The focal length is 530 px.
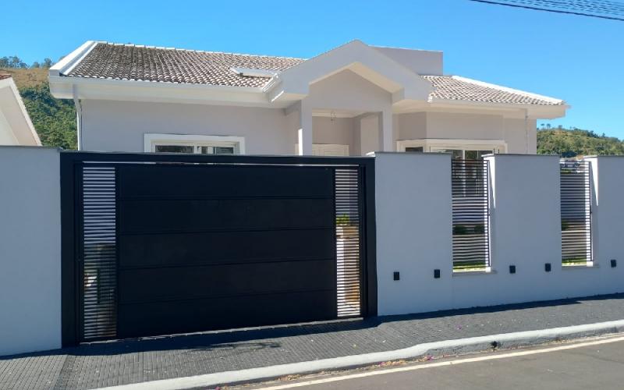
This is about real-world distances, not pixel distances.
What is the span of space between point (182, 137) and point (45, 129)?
2666cm

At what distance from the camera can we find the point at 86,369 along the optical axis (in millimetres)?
6207

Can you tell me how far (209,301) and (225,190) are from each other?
5.31 feet

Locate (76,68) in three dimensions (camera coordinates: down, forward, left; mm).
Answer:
(-2808, 11695, 5228)

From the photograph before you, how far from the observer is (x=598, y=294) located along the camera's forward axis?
10094 millimetres

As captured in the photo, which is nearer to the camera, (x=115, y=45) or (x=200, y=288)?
(x=200, y=288)

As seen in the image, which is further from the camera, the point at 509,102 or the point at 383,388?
the point at 509,102

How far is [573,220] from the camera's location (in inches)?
401

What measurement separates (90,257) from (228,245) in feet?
6.19

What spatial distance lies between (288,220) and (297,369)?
2.51 metres

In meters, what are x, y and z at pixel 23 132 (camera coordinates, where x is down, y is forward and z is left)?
(-1.86, 15.64, 8.56)

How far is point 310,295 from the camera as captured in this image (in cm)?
810

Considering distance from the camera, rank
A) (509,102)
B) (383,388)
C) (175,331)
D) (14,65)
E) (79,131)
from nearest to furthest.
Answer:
(383,388)
(175,331)
(79,131)
(509,102)
(14,65)

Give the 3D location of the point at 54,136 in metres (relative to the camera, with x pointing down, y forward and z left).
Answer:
(-3.67, 33.38, 16.30)

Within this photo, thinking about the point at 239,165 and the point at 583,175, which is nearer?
the point at 239,165

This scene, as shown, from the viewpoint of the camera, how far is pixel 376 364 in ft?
21.6

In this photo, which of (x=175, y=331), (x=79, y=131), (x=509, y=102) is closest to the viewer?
(x=175, y=331)

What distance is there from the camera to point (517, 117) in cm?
1580

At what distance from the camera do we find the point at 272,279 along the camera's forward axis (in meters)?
7.94

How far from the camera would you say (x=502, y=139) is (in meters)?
15.4

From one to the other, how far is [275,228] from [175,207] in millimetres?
1524

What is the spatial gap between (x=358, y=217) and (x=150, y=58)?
8.96m

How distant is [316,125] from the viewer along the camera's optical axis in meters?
14.8
